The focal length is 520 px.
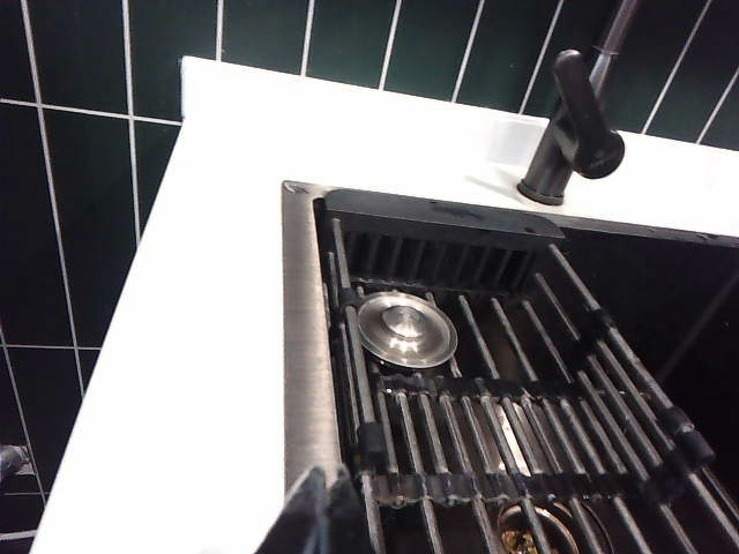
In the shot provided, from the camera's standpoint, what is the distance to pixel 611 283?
1.728 feet

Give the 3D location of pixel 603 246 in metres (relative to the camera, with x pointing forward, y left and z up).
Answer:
(0.498, -0.212, 0.030)

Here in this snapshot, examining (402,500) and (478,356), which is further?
(478,356)

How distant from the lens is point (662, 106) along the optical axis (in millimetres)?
587

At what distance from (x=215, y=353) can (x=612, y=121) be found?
519mm

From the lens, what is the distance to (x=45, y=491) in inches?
30.47

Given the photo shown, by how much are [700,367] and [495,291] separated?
271 mm

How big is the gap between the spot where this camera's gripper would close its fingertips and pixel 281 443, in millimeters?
142

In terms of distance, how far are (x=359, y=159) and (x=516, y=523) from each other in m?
0.348

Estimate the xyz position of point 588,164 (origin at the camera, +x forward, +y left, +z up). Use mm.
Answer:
(439, -174, 95)

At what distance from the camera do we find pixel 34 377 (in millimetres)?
654

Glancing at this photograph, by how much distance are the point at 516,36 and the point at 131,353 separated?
45.3 cm

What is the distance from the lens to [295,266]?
33.9 centimetres

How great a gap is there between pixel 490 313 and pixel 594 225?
0.131 m

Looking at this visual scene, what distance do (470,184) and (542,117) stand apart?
123mm

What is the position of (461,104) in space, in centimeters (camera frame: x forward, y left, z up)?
(54.5, -8.5, 18.1)

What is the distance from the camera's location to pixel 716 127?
61.3 centimetres

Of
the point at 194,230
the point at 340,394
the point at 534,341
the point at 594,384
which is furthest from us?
the point at 534,341

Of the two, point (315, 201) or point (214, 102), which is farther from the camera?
point (214, 102)

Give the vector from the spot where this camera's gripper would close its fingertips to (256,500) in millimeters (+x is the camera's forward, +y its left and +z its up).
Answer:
(111, 39, -49)

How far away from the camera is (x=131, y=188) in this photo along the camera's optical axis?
20.95 inches

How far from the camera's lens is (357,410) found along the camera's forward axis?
0.269 m

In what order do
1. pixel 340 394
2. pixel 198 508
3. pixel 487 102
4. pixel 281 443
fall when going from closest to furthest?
pixel 198 508, pixel 281 443, pixel 340 394, pixel 487 102

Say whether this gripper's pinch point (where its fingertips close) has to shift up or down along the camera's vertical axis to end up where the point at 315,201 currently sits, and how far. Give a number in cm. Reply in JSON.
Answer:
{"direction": "up", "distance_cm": 10.0}

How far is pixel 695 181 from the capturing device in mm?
637

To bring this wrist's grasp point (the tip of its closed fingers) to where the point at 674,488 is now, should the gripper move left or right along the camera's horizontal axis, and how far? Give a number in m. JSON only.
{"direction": "right", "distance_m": 0.180}
